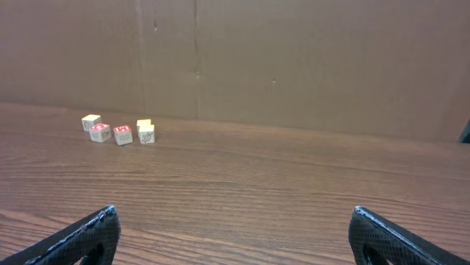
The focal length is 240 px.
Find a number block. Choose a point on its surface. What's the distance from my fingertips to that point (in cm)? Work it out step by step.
Where the fingertips would meet: pixel (232, 219), depth ≈ 9.5 cm
Number block: pixel (100, 129), depth ≈ 50.3 cm
Forward = object depth − fingertip depth = 50.3 − 9.5 = 40.8 cm
Right of the fingertips ≈ -28.1 cm
Down from the fingertips ≈ -3.8 cm
Distance = √(forward² + right² + down²) = √(40.8² + (-28.1)² + (-3.8)²) = 49.7 cm
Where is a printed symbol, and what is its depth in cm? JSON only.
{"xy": [147, 136], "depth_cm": 51.1}
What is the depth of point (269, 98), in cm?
59.3
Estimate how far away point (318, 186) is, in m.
0.408
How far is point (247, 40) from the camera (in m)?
0.542
